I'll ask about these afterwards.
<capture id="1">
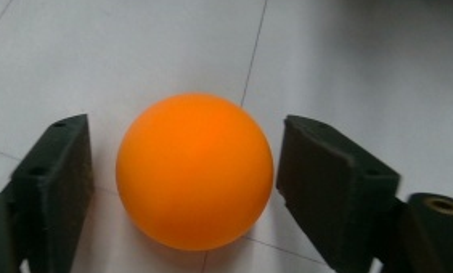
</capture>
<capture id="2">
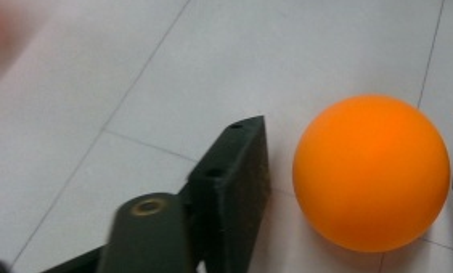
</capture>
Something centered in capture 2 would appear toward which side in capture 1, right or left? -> Left.
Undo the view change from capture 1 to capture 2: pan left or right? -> Right.
